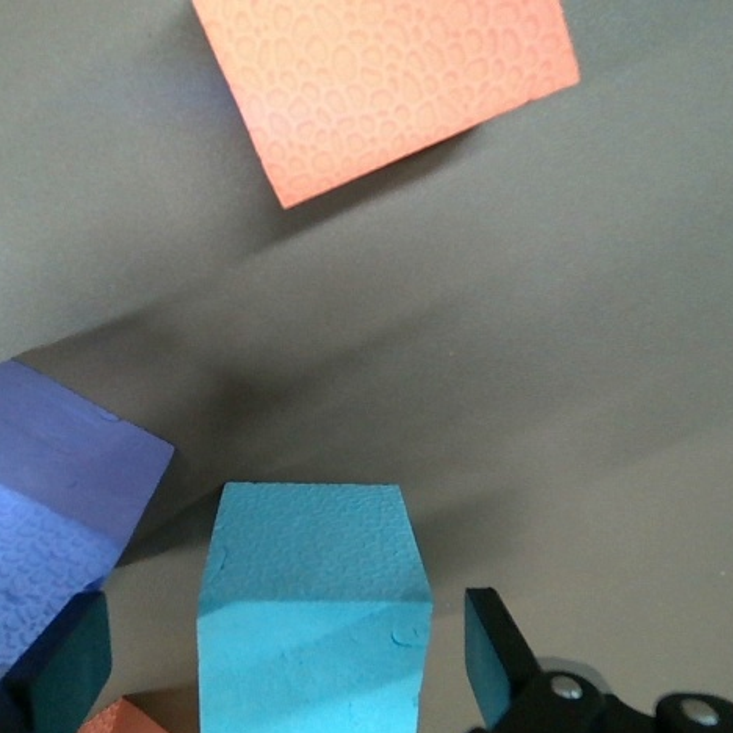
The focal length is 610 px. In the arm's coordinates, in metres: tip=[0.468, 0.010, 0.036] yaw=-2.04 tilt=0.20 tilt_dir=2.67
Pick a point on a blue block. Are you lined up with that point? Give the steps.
Blue block: at (315, 602)
Where the gripper would land: (287, 599)
Gap right in the picture ≈ 0.008 m
Gap up in the picture ≈ 0.011 m
Picture right, in the arm's axes = (cos(yaw), sin(yaw)) = (cos(-2.04), sin(-2.04)) = (-0.452, -0.892)
Picture up, in the arm's axes = (-sin(yaw), cos(yaw)) = (0.892, -0.452)
Move = gap right × picture right + gap up × picture up = 0.008 × (-0.452, -0.892) + 0.011 × (0.892, -0.452) = (0.006, -0.012) m
Target = tip + move = (0.468, 0.010) + (0.006, -0.012) = (0.474, -0.002) m
Distance to move = √(0.006² + (-0.012)²) = 0.013 m
Lined up (within 0.02 m)? 0.013 < 0.02, so yes
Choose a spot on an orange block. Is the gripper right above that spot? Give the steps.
Orange block: at (343, 85)
Where the gripper would land: (287, 599)
Gap right in the picture ≈ 0.014 m
Gap up in the picture ≈ 0.125 m
Picture right, in the arm's axes = (cos(yaw), sin(yaw)) = (cos(-2.04), sin(-2.04)) = (-0.452, -0.892)
Picture up, in the arm's axes = (-sin(yaw), cos(yaw)) = (0.892, -0.452)
Move = gap right × picture right + gap up × picture up = 0.014 × (-0.452, -0.892) + 0.125 × (0.892, -0.452) = (0.105, -0.069) m
Target = tip + move = (0.468, 0.010) + (0.105, -0.069) = (0.573, -0.059) m
Distance to move = √(0.105² + (-0.069)²) = 0.126 m
Lined up (within 0.02 m)? 0.126 ≥ 0.02, so no
